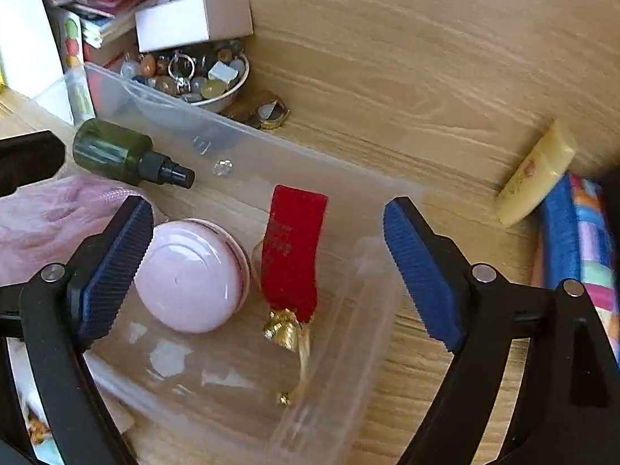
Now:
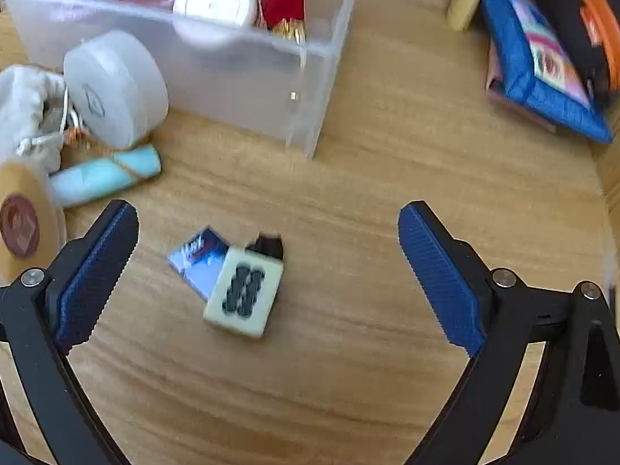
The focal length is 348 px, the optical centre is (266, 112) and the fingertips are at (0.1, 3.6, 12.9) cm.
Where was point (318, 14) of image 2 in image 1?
[339, 240]
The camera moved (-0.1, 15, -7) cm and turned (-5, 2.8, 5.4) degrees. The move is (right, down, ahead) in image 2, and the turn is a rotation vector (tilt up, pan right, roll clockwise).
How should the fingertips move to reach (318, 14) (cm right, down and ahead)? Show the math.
Same point in image 1: (339, 240)
Lens distortion: small
Corrected for the turn = (339, 240) rotated by (5, -2.8, -5.4) degrees = (330, 199)
Shift in y = 199 - 14 = 185 px
Pixels from centre = 199 - 112 = 87 px
Depth = (focal length * move down - pixels from centre * move ahead) / shift = (348 * 15 - 87 * (-7)) / 185 = (5220 - (-609)) / 185 = 5829 / 185 = 31.5 cm
Right of the camera: about 4.9 cm
Down from the camera: about -9.2 cm
From the fingertips = (right, down, depth) - fingertips = (4.9, -9.2, 31.5) - (0.1, 3.6, 12.9) = (4.8, -12.8, 18.6) cm
Between the fingers? no
